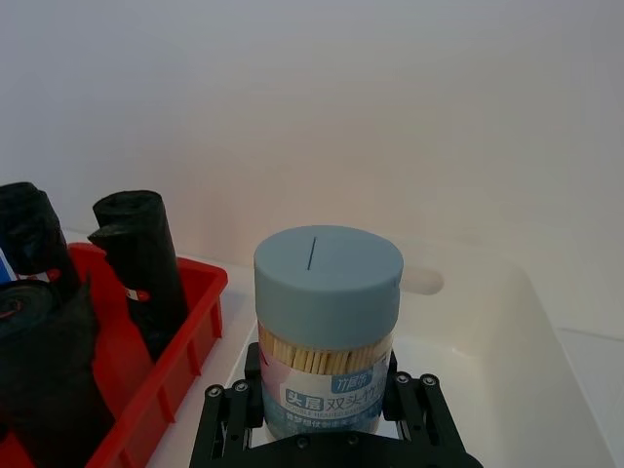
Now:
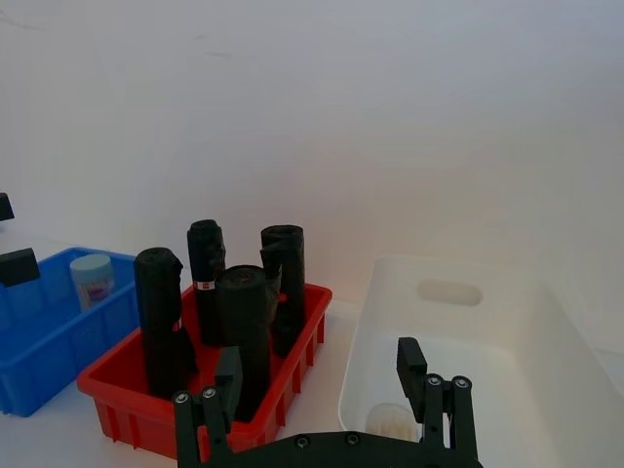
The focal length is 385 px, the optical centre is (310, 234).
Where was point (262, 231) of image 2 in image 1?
[97, 203]
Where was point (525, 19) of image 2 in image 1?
out of view
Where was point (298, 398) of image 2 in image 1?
[172, 428]
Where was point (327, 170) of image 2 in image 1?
[219, 100]
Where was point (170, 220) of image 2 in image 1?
[25, 169]
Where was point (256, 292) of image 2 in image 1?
[22, 341]
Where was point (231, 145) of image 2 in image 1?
[82, 62]
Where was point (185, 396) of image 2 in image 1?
on the gripper
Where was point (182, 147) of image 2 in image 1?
[13, 64]
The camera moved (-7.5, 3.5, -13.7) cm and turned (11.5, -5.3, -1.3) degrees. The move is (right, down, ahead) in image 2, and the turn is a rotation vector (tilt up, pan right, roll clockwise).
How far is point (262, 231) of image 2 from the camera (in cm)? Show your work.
Same point in image 1: (97, 203)
Lens distortion: small
Without the rotation = (97, 203) rotated by (-11.5, 5.3, 1.3) degrees = (141, 276)
Disparity in x = 141 − 262 = -121 px
Pixels from centre = 141 − 310 = -169 px
Depth = (focal length × move right − pixels from centre × move ahead) / disparity = (385 × (-7.5) − (-169) × (-13.7)) / (-121) = (-2887.5 − 2315.3) / (-121) = -5202.8 / (-121) = 43.0 cm
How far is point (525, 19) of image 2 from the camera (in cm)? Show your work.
Same point in image 1: out of view, so can't triangulate
Depth by eye ≈ 41.1 cm
